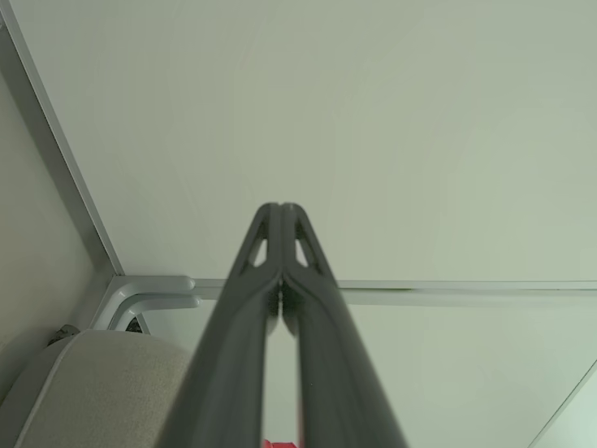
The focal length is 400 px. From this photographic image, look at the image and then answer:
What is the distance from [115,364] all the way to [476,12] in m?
0.750

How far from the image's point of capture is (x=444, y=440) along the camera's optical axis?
126.8 cm

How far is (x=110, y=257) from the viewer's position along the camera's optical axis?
89.0 cm

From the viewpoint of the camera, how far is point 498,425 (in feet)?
3.962

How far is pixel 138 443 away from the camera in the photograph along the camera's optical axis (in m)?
0.521

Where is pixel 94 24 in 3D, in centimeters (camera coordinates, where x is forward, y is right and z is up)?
(60.0, -31.8, 31.2)

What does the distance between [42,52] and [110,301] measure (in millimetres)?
522

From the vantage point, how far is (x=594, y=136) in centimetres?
65.7

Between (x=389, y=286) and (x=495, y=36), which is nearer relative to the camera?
(x=495, y=36)

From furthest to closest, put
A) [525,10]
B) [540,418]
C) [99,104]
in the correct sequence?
1. [540,418]
2. [99,104]
3. [525,10]

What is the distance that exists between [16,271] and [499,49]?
83.4 cm

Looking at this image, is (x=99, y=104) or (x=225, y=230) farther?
(x=225, y=230)

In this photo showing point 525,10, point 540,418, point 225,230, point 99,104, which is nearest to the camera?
point 525,10

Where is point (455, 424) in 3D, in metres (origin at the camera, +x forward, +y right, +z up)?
(1.211, 0.467, -0.599)

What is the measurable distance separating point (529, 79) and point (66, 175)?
0.843 metres

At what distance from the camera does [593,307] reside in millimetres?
896

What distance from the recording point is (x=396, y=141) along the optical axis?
697mm

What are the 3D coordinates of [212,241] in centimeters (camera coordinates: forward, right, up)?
(86.0, -18.5, -3.8)

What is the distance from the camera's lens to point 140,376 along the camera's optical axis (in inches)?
24.01

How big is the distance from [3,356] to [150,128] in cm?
44.8

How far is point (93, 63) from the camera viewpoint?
2.089 feet

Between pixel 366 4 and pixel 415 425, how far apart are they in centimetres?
114.4

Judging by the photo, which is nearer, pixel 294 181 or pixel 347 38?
pixel 347 38
